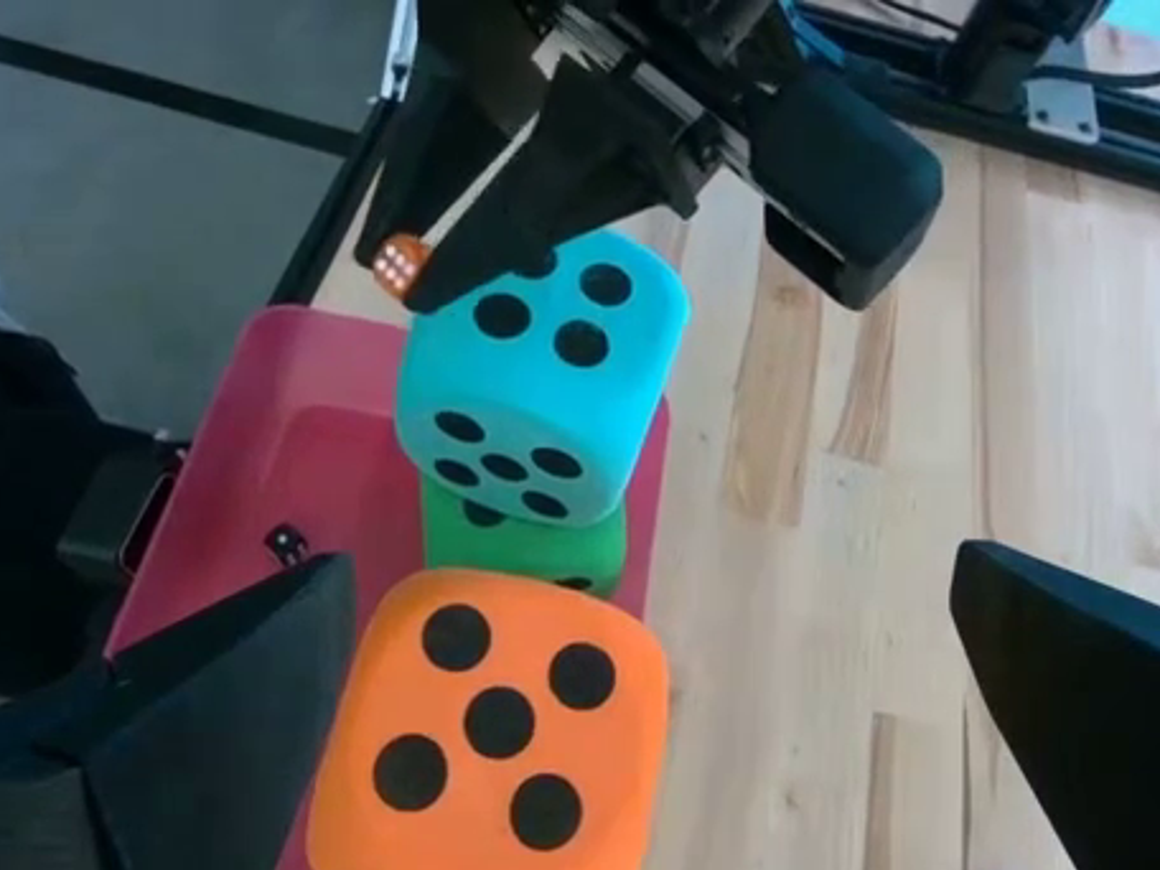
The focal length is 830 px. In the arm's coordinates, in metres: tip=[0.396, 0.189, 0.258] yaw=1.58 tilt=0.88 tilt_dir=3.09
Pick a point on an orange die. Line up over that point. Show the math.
Orange die: at (489, 728)
Spot straight below the gripper: (606, 746)
Error right in the image: about -0.028 m
Error up in the image: about 0.003 m
Image right, in the arm's axes = (cos(yaw), sin(yaw)) = (cos(1.58), sin(1.58)) = (-0.009, 1.000)
Image up, in the arm's axes = (-sin(yaw), cos(yaw)) = (-1.000, -0.009)
Move = error right * image right + error up * image up = -0.028 * (-0.009, 1.000) + 0.003 * (-1.000, -0.009) = (-0.003, -0.028) m
Target = tip + move = (0.396, 0.189) + (-0.003, -0.028) = (0.393, 0.161) m
Length of the move = sqrt((-0.003)^2 + (-0.028)^2) = 0.028 m
Lined up already (within 0.02 m)? 0.028 >= 0.02, so no
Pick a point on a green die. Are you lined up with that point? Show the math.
Green die: at (525, 545)
Spot straight below the gripper: (606, 746)
Error right in the image: about -0.023 m
Error up in the image: about 0.085 m
Image right, in the arm's axes = (cos(yaw), sin(yaw)) = (cos(1.58), sin(1.58)) = (-0.009, 1.000)
Image up, in the arm's axes = (-sin(yaw), cos(yaw)) = (-1.000, -0.009)
Move = error right * image right + error up * image up = -0.023 * (-0.009, 1.000) + 0.085 * (-1.000, -0.009) = (-0.085, -0.024) m
Target = tip + move = (0.396, 0.189) + (-0.085, -0.024) = (0.311, 0.165) m
Length of the move = sqrt((-0.085)^2 + (-0.024)^2) = 0.088 m
Lined up (within 0.02 m)? 0.088 >= 0.02, so no
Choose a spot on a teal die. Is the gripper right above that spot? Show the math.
Teal die: at (543, 372)
Spot straight below the gripper: (606, 746)
Error right in the image: about -0.019 m
Error up in the image: about 0.105 m
Image right, in the arm's axes = (cos(yaw), sin(yaw)) = (cos(1.58), sin(1.58)) = (-0.009, 1.000)
Image up, in the arm's axes = (-sin(yaw), cos(yaw)) = (-1.000, -0.009)
Move = error right * image right + error up * image up = -0.019 * (-0.009, 1.000) + 0.105 * (-1.000, -0.009) = (-0.105, -0.020) m
Target = tip + move = (0.396, 0.189) + (-0.105, -0.020) = (0.291, 0.169) m
Length of the move = sqrt((-0.105)^2 + (-0.020)^2) = 0.107 m
Lined up (within 0.02 m)? 0.107 >= 0.02, so no
